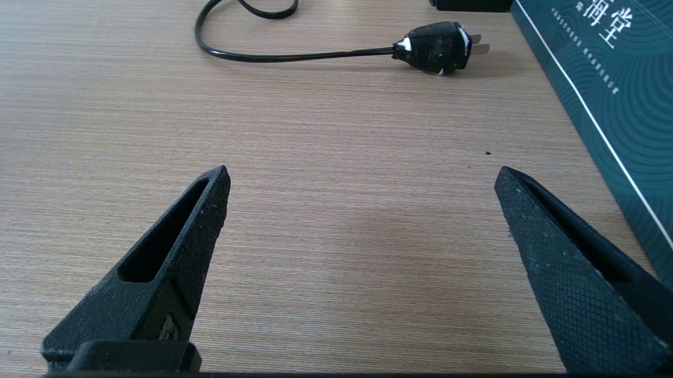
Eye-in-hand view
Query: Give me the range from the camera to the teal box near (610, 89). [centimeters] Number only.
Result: 17.2
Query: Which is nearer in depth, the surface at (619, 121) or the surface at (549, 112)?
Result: surface at (619, 121)
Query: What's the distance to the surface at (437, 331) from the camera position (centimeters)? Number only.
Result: 12.6
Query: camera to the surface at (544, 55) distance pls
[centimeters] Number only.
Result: 23.2
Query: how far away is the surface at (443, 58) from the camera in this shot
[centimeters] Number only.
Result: 21.5
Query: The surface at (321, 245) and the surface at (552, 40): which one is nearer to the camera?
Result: surface at (321, 245)
